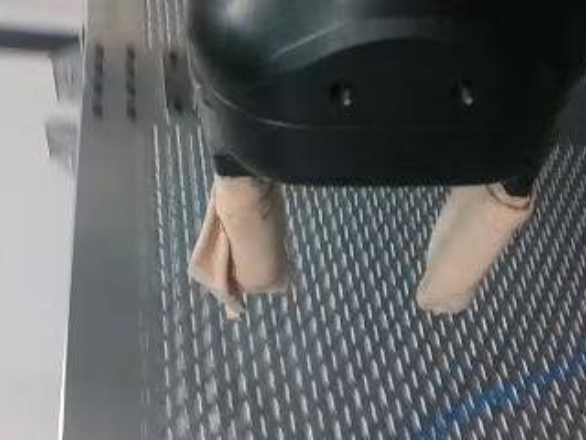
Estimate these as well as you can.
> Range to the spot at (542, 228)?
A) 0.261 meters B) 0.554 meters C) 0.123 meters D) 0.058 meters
B
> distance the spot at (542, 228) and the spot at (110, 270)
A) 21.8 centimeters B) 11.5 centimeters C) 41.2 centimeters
C
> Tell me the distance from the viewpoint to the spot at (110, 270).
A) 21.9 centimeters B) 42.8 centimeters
B
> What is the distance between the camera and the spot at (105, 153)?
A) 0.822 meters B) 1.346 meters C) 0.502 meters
C
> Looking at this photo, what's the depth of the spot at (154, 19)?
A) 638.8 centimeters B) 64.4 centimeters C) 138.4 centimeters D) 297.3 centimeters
B
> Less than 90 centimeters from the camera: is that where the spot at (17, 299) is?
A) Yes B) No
A
